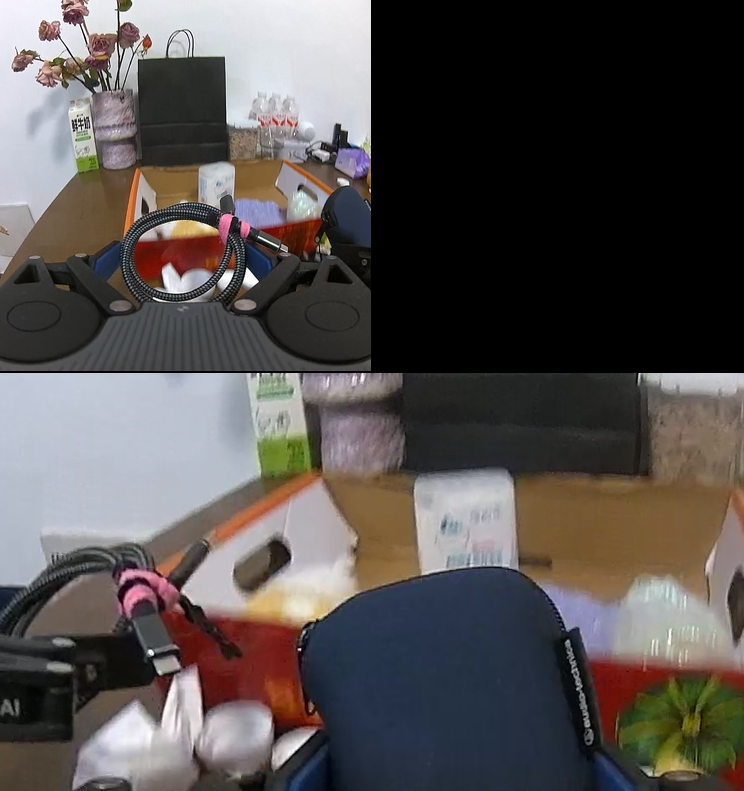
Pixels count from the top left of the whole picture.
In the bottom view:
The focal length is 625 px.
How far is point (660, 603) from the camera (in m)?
0.299
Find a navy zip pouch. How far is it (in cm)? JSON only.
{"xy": [453, 703], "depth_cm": 13.1}
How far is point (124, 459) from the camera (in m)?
1.014
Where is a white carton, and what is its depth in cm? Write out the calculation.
Pixel: (464, 523)
Opposite edges: (415, 524), (515, 518)
Span in pixels = sqrt((515 - 415)^2 + (524 - 518)^2) = 100 px
Physical span ≈ 6.5 cm
Depth = focal length * physical span / span in pixels = 625 * 6.5 / 100 = 40.6 cm
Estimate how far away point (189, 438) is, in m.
0.945
